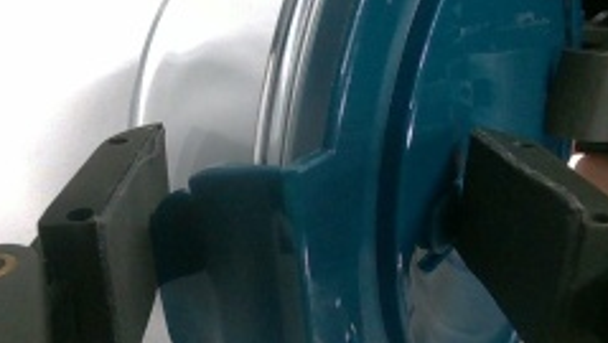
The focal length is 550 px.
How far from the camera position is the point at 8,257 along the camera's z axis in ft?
0.231

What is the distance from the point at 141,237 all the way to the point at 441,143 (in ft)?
0.187

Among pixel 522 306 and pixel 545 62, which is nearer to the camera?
pixel 522 306

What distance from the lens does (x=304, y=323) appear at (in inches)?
3.20

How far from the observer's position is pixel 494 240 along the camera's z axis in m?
0.098

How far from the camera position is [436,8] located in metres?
0.093

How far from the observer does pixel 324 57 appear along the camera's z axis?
0.281 feet

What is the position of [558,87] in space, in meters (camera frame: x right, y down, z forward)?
(0.067, -0.022, 0.149)

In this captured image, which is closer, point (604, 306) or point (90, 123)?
point (604, 306)

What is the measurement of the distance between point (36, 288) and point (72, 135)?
9.4 centimetres

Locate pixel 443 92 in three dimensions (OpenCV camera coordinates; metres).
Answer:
(0.026, -0.015, 0.103)

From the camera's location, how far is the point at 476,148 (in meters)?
0.105

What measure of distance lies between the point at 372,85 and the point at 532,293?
1.61 inches

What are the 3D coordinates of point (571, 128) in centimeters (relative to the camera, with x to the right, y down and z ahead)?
(7.1, -1.1, 14.9)

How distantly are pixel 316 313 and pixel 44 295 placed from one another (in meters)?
0.038

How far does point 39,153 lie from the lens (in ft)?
0.467

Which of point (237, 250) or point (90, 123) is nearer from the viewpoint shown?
point (237, 250)

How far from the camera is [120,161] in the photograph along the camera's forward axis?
90mm

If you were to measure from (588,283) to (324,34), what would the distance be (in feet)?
0.173

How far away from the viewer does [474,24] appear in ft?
0.354
